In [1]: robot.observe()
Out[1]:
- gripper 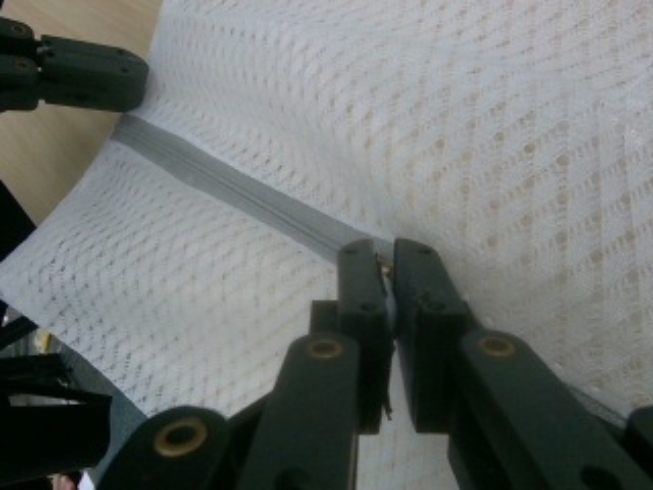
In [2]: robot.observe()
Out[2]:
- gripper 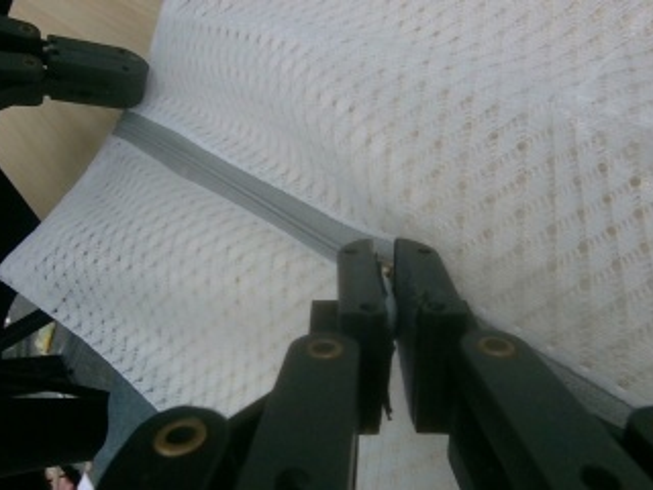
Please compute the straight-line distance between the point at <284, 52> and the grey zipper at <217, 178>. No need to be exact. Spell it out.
Two inches
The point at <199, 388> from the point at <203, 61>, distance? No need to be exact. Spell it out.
Five inches
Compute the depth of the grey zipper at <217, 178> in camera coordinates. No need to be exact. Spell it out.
Seven inches
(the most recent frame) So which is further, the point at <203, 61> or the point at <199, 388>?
The point at <203, 61>
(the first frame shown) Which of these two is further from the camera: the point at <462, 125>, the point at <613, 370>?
The point at <462, 125>
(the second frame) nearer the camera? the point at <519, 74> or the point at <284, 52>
The point at <519, 74>
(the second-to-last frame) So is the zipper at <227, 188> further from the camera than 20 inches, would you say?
No
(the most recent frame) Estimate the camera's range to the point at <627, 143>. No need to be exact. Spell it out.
Four inches
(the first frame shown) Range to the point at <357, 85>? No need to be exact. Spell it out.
Six inches
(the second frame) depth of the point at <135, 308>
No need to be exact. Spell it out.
Seven inches
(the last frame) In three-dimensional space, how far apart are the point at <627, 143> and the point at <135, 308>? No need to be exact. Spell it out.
Seven inches
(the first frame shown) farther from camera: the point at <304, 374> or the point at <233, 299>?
The point at <233, 299>
